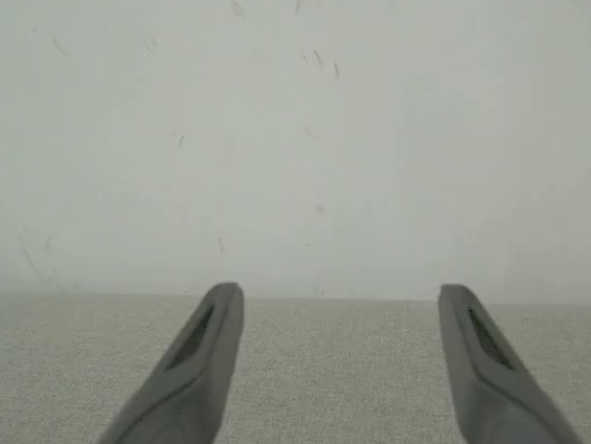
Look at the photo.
**Taking point <118, 2> as the closer one, how much farther is point <156, 248>? Give it in cm. Roughly is fine.**
~11 cm

**Let me check the distance from point <508, 18> to point <27, 390>. Give it in cm. Roughly is fine.**
~47 cm

**Camera distance of point <27, 390>? Give it in cm. Roughly is fine.**
~35 cm

**How much farther than point <410, 386> is point <508, 18> from the camera? Give it in cm. Roughly is fine.**
~11 cm

**In terms of distance to the camera, which is greater: point <472, 227> or point <345, 441>?**
Point <472, 227>

**Measure point <345, 441> to point <156, 248>, straight line. Give it in cm. Roughly is fine.**
~37 cm

